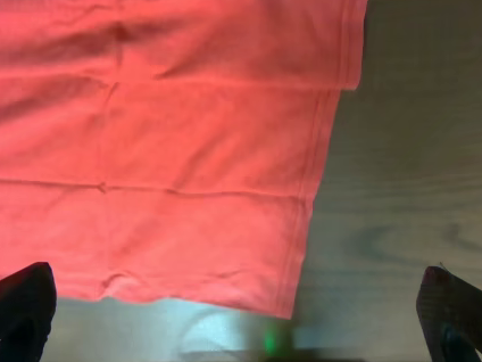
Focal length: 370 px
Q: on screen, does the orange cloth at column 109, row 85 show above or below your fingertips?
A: The orange cloth at column 109, row 85 appears above the fingertips in the picture.
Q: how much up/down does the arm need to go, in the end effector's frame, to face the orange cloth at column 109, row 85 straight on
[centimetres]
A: It's 1.3cm up.
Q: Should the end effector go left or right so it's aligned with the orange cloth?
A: Left, as far as I can tell.
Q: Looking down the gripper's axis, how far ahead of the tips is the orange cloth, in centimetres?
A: Something like 17.1cm.
